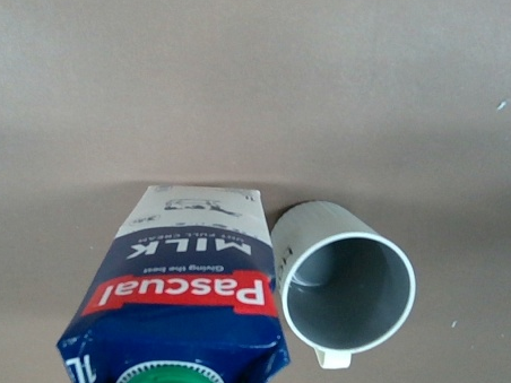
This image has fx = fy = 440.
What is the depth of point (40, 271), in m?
0.37
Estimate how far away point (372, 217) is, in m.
0.35
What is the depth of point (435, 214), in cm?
35.2
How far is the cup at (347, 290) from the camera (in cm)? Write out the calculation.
True size ≈ 11.6 cm
Edge pixels: (285, 214), (387, 339)
Apparent size = √((387 - 285)² + (339 - 214)²) = 161 px
Distance = focal length · true size / apparent size = 440 · 11.6 / 161 = 31.7 cm
